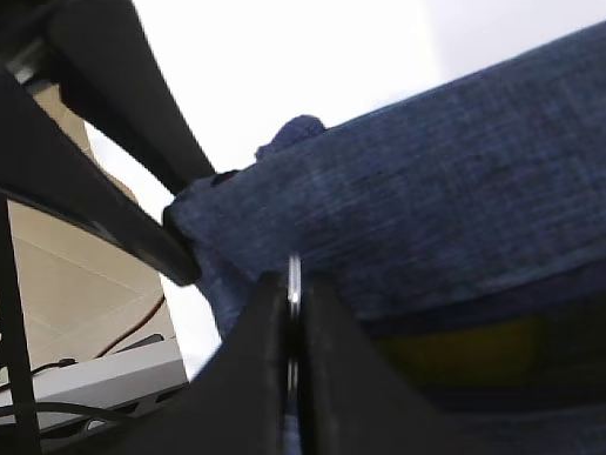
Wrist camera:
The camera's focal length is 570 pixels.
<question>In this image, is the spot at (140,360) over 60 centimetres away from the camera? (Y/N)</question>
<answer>Y</answer>
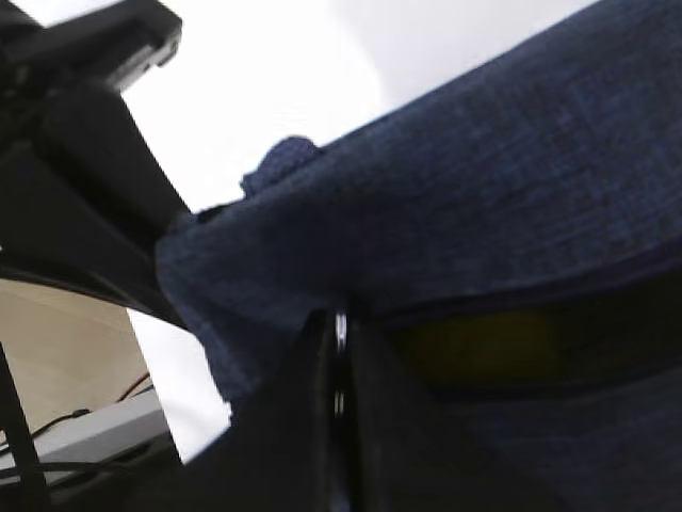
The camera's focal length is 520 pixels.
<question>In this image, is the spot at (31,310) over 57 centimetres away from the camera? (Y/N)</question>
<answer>Y</answer>
